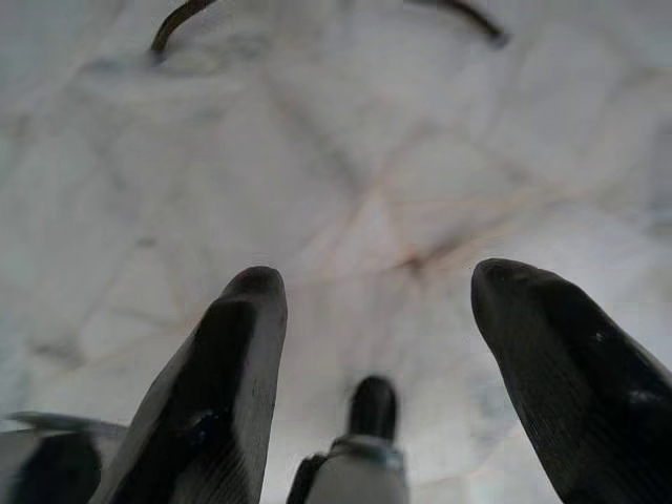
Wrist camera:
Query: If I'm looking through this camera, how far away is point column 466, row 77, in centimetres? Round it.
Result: 79 cm
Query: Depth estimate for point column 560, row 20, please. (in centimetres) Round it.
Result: 81 cm
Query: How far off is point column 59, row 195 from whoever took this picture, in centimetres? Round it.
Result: 82 cm
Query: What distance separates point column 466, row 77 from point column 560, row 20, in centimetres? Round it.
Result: 22 cm
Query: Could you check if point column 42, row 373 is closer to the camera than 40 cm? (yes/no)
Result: No
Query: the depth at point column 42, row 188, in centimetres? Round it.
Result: 83 cm
